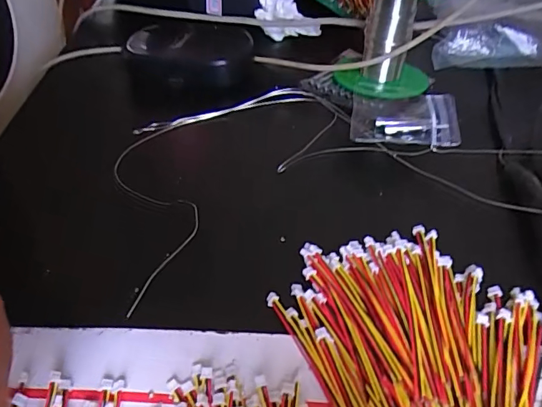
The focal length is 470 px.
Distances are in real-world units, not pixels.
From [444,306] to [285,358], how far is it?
0.241 feet

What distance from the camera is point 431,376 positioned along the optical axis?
18.2 centimetres

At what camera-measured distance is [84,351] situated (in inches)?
8.23

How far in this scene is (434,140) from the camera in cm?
29.8

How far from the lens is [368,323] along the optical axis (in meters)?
0.20

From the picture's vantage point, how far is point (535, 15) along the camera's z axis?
0.31 m

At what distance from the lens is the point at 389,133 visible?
0.30 m

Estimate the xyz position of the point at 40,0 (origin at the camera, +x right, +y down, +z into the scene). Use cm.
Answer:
(-23.6, -20.8, 48.2)

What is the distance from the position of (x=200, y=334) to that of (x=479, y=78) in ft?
0.89

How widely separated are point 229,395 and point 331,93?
0.22m

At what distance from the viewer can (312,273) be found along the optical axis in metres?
0.22

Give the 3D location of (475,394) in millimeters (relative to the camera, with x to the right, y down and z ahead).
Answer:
(77, 72, 176)

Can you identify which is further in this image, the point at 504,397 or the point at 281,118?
the point at 281,118

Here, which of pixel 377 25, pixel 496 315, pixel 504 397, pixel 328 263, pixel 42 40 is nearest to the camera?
pixel 504 397

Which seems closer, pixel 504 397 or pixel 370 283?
pixel 504 397

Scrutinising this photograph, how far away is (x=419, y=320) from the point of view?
0.20m

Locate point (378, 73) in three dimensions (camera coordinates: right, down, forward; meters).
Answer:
(0.074, -0.090, 0.326)

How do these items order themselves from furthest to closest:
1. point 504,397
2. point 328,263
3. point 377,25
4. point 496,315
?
point 377,25 → point 328,263 → point 496,315 → point 504,397

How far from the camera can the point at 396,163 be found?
0.30 m

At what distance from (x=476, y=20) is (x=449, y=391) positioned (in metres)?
0.25

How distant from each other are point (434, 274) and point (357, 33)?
0.21 metres

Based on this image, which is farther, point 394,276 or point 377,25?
point 377,25

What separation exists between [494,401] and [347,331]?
0.197 feet
